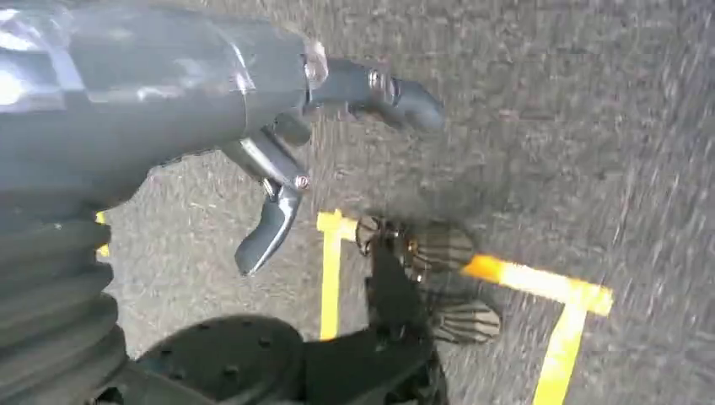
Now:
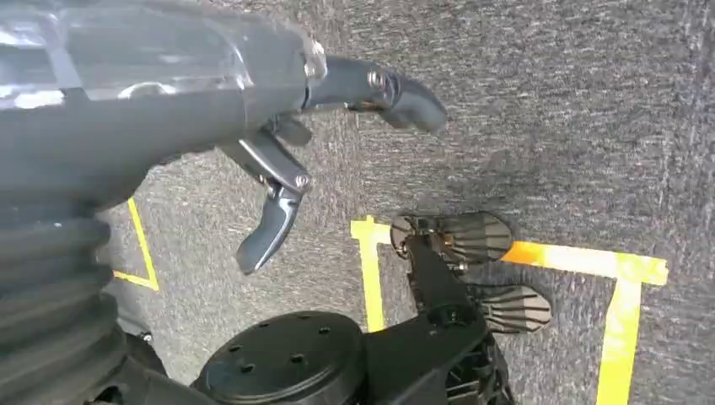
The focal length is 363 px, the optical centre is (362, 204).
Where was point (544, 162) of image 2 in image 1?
[515, 182]
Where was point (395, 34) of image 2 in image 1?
[389, 30]
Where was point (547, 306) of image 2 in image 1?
[497, 322]
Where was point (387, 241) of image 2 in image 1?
[352, 238]
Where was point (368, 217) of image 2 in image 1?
[336, 211]
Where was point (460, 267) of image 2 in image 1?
[419, 276]
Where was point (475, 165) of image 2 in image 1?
[449, 175]
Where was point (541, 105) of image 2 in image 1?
[521, 126]
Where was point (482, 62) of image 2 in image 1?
[471, 74]
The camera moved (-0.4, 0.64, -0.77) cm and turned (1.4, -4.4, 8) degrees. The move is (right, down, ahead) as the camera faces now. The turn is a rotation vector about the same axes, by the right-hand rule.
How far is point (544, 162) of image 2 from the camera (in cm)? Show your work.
Match in image 1: (515, 182)
Lens distortion: small
With the camera's turn undone = (515, 182) rotated by (-1.4, 4.4, -8) degrees = (544, 166)
Parallax in y = 166 − 162 = 4 px, too small to triangulate
Estimated depth ≈ 49.0 cm
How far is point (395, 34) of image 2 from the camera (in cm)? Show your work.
Match in image 1: (389, 30)
Lens distortion: small
With the camera's turn undone = (389, 30) rotated by (-1.4, 4.4, -8) degrees = (393, 36)
Parallax in x = 393 − 395 = -2 px, too small to triangulate
Estimated depth ≈ 54.2 cm
